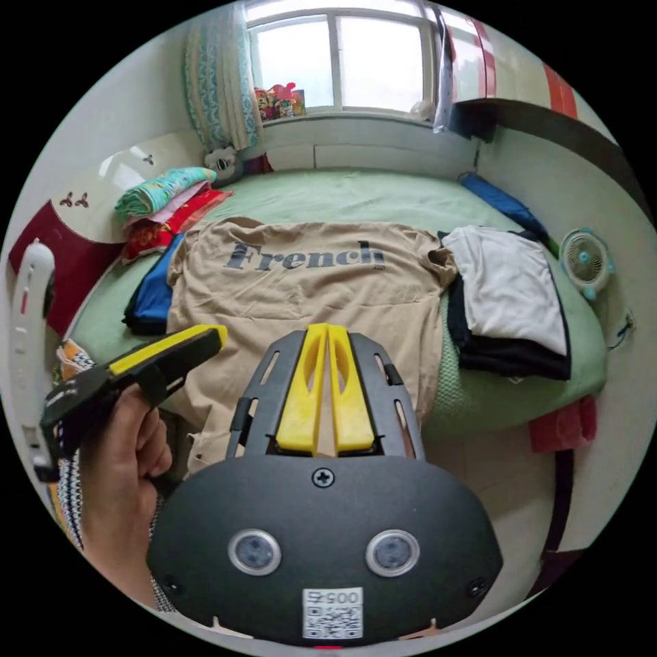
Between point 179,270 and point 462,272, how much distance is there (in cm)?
67.8

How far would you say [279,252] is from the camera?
1.636 feet

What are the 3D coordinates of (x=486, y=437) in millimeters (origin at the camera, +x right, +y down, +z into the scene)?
(699, 475, 618)

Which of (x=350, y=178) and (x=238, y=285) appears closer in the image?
(x=238, y=285)

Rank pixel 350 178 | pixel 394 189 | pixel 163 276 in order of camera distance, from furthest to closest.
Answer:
pixel 350 178, pixel 394 189, pixel 163 276

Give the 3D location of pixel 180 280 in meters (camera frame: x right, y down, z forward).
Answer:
(-0.377, -0.128, 0.382)

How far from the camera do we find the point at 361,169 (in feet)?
4.014

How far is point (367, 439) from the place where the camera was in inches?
2.38

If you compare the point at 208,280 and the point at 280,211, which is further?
the point at 280,211

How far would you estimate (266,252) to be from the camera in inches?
19.36

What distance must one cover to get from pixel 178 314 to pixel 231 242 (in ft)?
0.805

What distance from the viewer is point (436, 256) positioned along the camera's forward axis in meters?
0.411

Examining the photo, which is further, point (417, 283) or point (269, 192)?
point (269, 192)

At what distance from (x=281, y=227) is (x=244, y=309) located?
11.16 inches

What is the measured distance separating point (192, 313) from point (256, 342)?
171mm

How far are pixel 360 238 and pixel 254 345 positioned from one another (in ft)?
1.331

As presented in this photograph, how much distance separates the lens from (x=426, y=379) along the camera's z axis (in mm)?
286

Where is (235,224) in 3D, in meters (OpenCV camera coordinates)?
(-0.292, -0.327, 0.486)

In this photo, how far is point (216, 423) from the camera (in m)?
0.292

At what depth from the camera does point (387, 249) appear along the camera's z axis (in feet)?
1.563

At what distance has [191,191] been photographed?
742mm

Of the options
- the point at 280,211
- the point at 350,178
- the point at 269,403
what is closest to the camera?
the point at 269,403

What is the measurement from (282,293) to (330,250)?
191 mm
